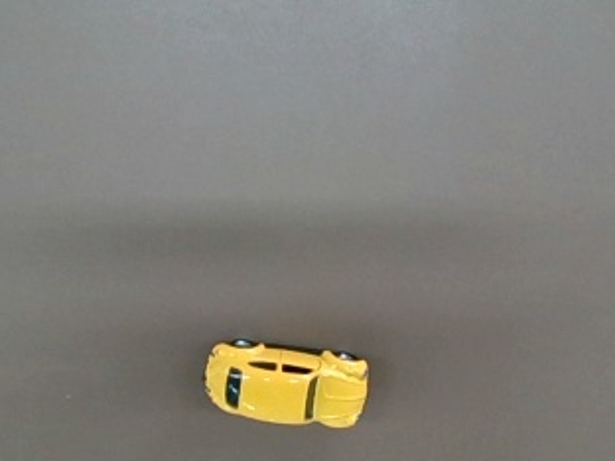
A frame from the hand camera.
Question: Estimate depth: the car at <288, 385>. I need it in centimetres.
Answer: I'd say 48.3 cm.

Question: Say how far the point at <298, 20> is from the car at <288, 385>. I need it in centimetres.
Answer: Straight line: 23.0 cm.

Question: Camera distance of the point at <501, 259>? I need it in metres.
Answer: Roughly 0.509 m from the viewpoint.

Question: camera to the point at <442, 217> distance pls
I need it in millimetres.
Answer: 504 mm from the camera.

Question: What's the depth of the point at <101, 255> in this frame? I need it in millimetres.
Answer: That's 506 mm.

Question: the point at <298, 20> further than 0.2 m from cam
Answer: Yes

